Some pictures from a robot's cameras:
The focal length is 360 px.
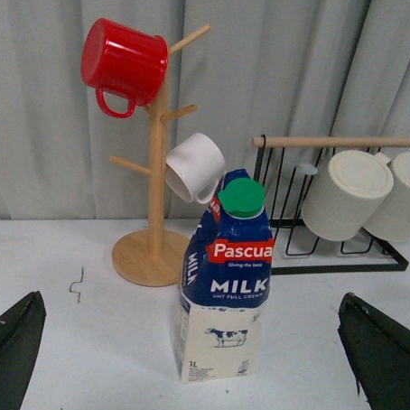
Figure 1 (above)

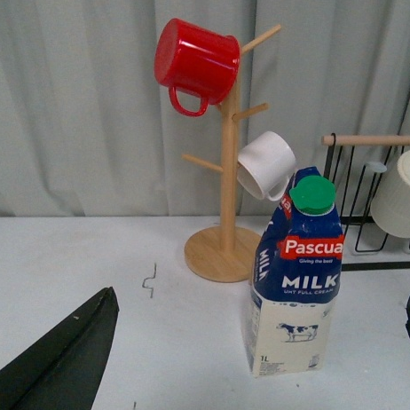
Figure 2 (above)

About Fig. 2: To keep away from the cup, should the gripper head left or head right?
Left.
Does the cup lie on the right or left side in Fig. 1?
Left.
